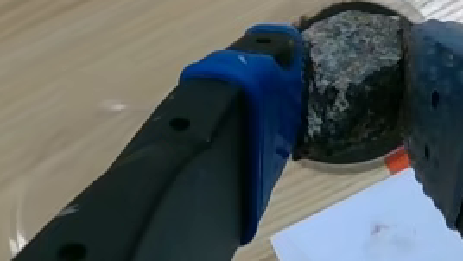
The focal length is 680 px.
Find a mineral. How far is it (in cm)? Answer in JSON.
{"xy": [355, 73], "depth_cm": 14.2}
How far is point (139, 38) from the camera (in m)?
0.34
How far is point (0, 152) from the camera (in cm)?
31.9
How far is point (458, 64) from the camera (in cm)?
12.3
